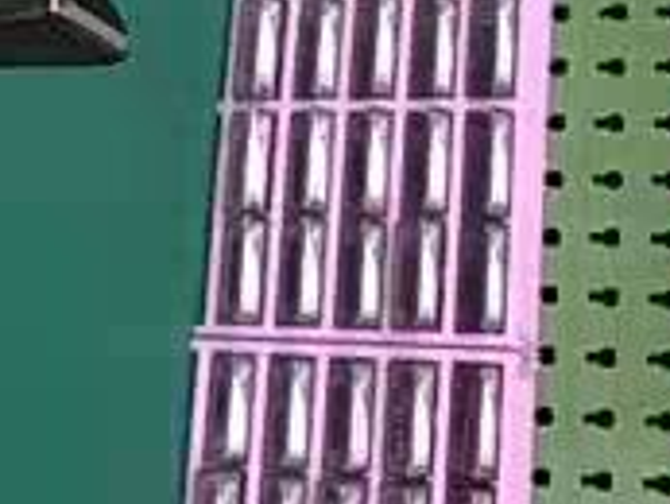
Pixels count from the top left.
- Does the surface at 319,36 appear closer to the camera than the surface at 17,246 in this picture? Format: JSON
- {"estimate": false}
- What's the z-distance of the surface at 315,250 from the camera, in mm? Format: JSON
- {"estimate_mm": 586}
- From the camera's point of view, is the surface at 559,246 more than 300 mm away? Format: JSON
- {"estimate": true}
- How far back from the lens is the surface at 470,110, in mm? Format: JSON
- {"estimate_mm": 569}
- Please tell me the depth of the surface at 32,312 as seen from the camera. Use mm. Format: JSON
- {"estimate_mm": 452}
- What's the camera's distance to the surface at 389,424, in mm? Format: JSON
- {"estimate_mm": 546}
